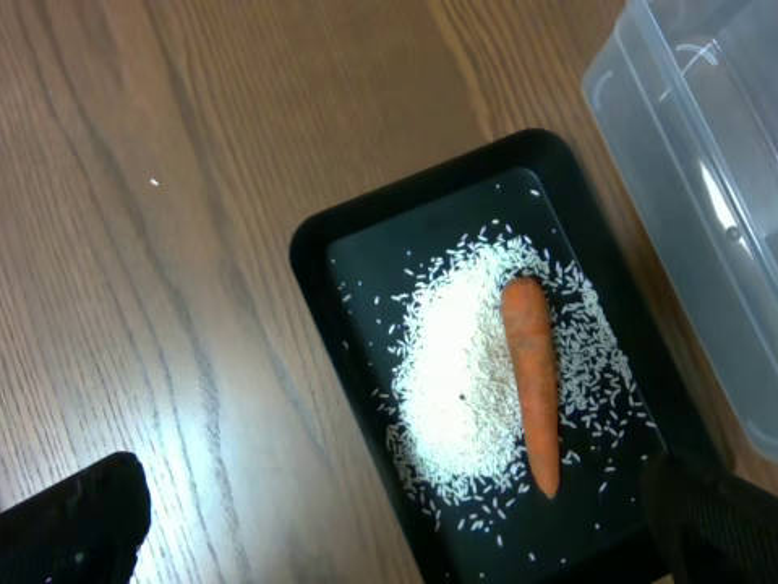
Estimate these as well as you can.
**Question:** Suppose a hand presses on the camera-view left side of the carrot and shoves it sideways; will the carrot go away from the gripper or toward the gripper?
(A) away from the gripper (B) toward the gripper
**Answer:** (A) away from the gripper

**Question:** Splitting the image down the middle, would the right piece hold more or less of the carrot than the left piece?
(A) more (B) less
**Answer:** (A) more

